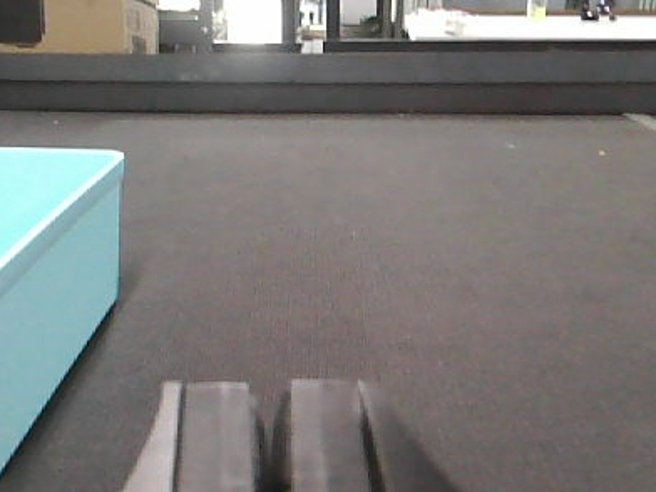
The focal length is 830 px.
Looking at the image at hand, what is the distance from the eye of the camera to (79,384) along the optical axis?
17.33 inches

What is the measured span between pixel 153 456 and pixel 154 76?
1054 millimetres

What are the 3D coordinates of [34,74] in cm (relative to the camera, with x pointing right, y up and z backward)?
(-39.6, 23.2, -108.8)

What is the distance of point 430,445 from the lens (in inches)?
15.86

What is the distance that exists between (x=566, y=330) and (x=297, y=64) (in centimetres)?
68.1

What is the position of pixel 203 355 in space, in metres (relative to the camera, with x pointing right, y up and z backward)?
(-0.072, -0.063, -0.477)

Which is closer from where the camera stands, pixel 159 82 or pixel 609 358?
pixel 609 358

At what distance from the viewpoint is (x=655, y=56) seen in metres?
1.107

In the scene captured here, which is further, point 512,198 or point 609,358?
point 512,198

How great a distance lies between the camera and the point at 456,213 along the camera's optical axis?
2.379 feet

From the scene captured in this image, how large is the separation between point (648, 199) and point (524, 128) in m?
0.292

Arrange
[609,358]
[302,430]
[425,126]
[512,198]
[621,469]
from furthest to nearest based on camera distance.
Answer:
[425,126]
[512,198]
[609,358]
[621,469]
[302,430]

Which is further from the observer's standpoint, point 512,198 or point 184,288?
point 512,198

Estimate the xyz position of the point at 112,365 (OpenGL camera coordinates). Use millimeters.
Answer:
(-121, -67, -461)

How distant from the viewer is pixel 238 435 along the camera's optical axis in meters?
0.100

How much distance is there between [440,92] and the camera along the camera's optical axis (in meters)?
1.104

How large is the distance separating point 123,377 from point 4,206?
0.149 meters

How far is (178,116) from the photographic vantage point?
1.096 m

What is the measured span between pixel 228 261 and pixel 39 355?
23.8 cm

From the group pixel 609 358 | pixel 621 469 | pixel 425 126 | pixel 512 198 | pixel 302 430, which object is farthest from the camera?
pixel 425 126

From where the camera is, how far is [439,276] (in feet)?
1.952

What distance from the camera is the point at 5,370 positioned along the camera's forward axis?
352 millimetres

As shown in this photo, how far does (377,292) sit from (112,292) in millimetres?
177
